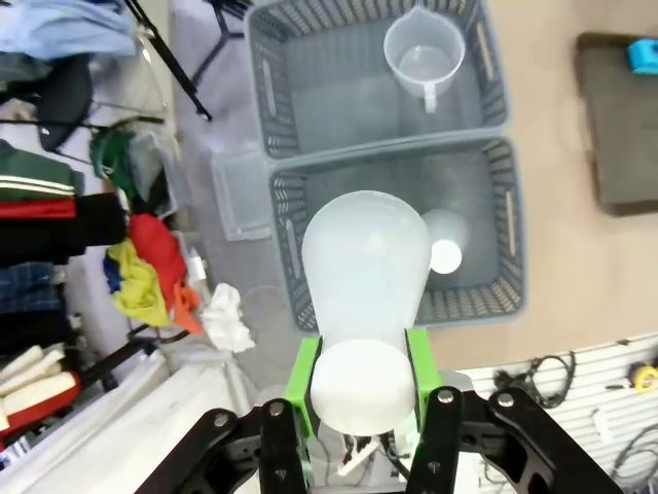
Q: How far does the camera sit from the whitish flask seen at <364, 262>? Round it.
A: 0.2 m
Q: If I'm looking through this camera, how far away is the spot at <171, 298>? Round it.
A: 1.5 m
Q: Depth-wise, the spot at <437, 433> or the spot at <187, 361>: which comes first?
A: the spot at <437, 433>
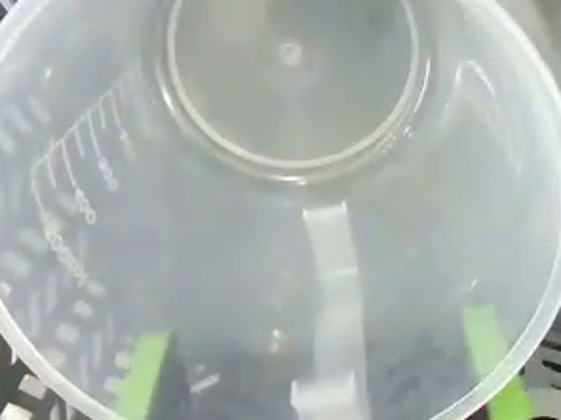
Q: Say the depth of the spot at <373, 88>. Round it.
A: 0.2 m
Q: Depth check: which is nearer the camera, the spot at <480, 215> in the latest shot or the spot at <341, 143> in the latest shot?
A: the spot at <480, 215> in the latest shot
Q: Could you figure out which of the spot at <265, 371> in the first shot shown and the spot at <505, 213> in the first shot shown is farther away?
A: the spot at <265, 371> in the first shot shown
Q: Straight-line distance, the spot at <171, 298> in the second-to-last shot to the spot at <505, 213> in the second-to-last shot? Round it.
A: 1.4 m
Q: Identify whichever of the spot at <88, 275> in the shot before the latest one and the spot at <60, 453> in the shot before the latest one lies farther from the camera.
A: the spot at <88, 275> in the shot before the latest one
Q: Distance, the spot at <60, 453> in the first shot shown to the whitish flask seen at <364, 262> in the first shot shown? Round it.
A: 1.5 m
